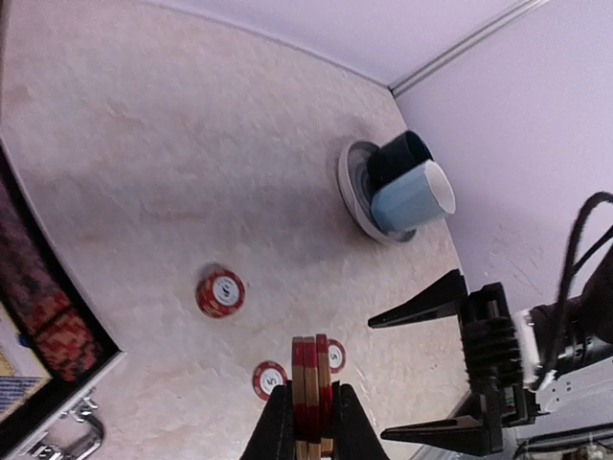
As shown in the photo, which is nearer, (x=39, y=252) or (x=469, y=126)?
(x=39, y=252)

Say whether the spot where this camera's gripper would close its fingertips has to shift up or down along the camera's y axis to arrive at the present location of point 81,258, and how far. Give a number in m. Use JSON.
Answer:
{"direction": "up", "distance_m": 0.028}

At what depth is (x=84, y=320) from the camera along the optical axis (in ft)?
0.643

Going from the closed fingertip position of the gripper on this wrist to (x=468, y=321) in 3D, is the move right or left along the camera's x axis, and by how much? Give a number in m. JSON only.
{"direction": "right", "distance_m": 0.108}

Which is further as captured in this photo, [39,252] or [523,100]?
[523,100]

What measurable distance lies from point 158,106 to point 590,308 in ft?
1.414

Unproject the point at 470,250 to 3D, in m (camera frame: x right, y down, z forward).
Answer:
(0.397, 0.048, 0.760)

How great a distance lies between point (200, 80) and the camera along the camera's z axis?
0.386m

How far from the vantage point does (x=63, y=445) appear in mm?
168

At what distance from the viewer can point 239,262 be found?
33.8cm

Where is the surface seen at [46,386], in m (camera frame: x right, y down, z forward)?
(-0.175, 0.104, 0.162)

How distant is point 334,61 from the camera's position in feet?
2.236

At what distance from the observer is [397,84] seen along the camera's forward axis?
0.846m

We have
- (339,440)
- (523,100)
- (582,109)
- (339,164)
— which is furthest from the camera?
(523,100)

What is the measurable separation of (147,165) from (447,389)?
56.7cm

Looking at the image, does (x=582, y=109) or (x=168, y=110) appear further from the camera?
(x=582, y=109)

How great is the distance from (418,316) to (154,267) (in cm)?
22.0

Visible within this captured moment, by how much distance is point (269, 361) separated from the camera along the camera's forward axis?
0.316 metres

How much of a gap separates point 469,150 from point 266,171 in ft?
1.884

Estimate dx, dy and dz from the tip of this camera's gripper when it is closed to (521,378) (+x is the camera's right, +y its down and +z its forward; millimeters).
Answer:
(98, 18, 31)

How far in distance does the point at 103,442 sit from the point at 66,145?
254 mm

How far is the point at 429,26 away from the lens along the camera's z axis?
2.073ft

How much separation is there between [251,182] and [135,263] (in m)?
0.168

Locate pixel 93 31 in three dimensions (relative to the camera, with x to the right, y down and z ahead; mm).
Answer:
(-255, -237, 297)

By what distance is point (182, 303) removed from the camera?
28.1 cm

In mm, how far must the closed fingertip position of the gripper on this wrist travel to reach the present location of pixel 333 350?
294

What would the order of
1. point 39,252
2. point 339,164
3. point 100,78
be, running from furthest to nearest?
point 339,164, point 100,78, point 39,252
